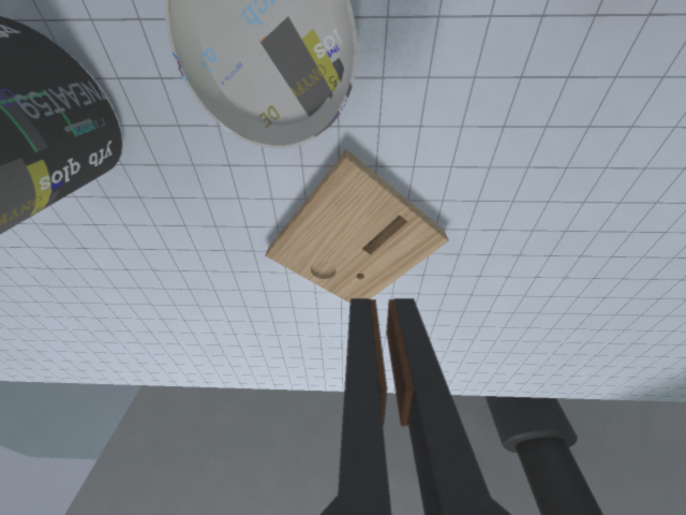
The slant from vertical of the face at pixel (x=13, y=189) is 0°.
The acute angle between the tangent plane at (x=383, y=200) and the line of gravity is 90°.
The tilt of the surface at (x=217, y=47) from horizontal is 0°.
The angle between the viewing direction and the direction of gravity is 40°.
